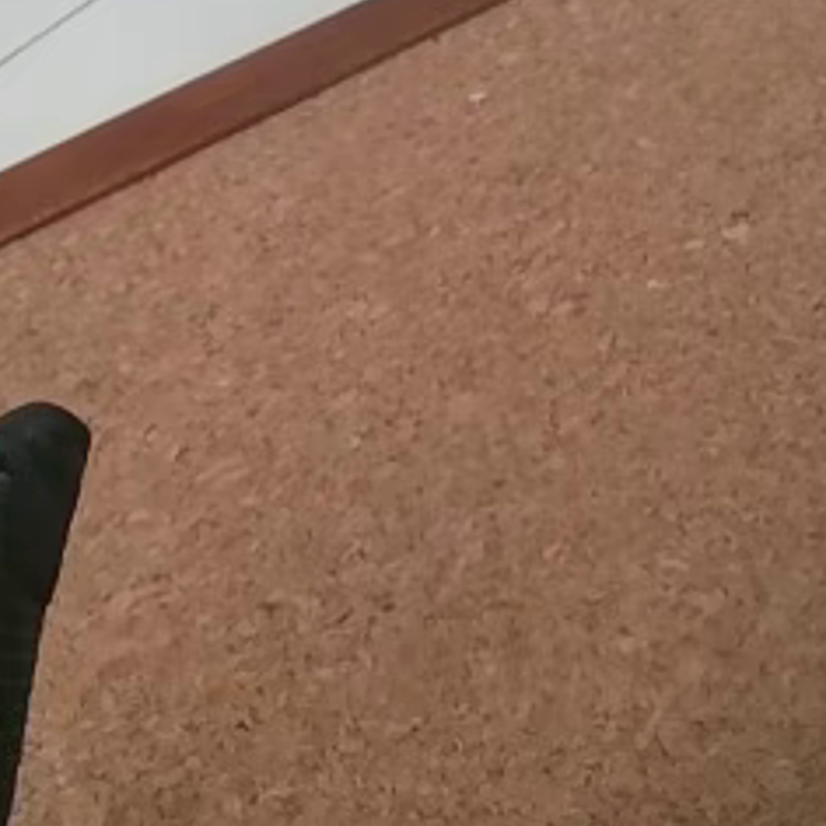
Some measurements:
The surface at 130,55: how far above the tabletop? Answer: 0.00 metres
